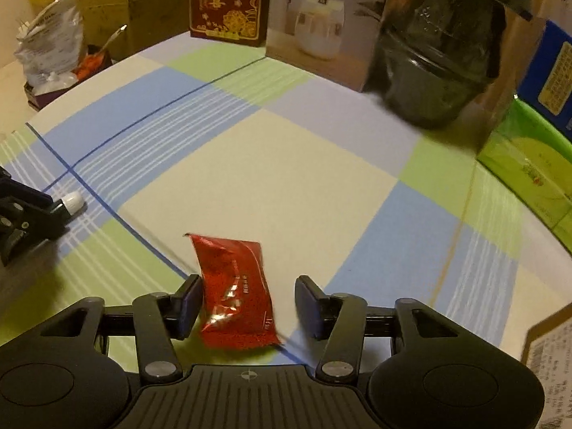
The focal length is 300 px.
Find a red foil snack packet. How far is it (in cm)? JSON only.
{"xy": [239, 321], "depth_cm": 12.5}
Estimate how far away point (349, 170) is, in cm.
23.8
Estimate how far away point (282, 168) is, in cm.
23.4
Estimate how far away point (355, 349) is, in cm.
6.5
